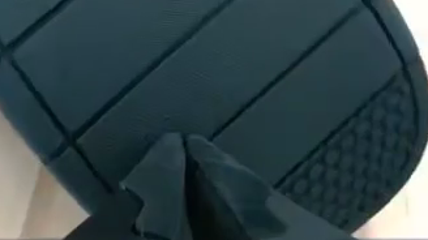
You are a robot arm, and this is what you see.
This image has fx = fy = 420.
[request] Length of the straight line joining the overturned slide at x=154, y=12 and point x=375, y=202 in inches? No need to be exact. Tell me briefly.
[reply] About 3 in apart.
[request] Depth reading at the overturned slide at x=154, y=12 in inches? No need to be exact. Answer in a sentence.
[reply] It's 4 in away.
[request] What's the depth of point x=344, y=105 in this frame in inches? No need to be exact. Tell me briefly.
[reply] Approximately 5 in.
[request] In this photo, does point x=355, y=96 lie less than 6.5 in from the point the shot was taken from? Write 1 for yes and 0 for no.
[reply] 1
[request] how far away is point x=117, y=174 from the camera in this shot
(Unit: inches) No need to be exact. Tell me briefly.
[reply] Close to 4 in.
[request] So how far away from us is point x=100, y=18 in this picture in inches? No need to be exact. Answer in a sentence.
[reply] I'd say 4 in.
